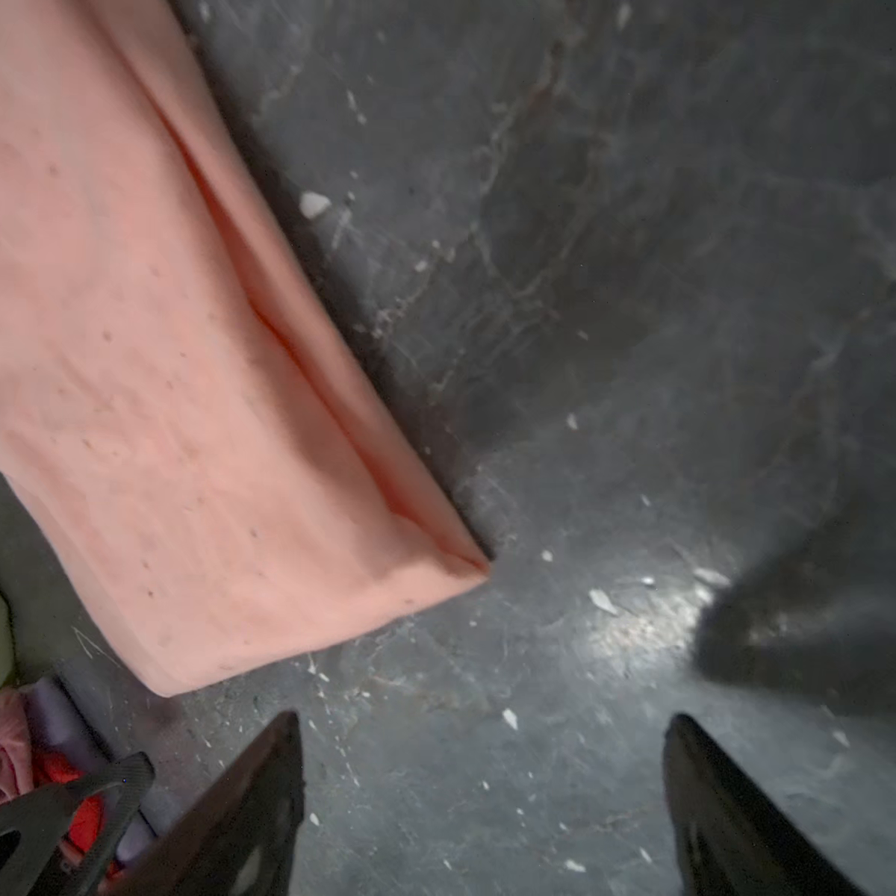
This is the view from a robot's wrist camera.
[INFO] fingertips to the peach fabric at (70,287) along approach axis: 8 cm
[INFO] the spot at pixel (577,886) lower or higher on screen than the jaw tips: Lower
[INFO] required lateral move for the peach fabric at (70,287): Left
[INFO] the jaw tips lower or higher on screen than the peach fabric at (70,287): Lower
